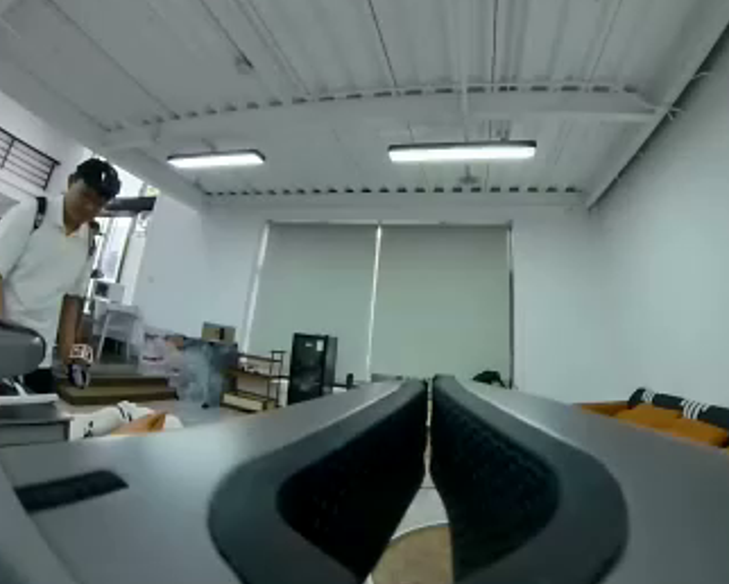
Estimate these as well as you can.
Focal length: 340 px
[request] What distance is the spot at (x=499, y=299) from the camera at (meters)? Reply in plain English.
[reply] Somewhere near 3.89m.
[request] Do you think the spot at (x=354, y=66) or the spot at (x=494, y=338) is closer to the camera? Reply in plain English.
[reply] Pretty sure it's the spot at (x=354, y=66).
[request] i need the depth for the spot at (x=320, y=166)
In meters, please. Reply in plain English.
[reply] About 3.78m from the camera.
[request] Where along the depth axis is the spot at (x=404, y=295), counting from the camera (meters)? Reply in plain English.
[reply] Around 4.27m.
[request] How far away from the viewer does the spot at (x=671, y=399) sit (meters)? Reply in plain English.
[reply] The depth is 1.89m.
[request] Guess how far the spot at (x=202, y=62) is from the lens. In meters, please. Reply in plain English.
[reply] Roughly 2.21m from the viewpoint.
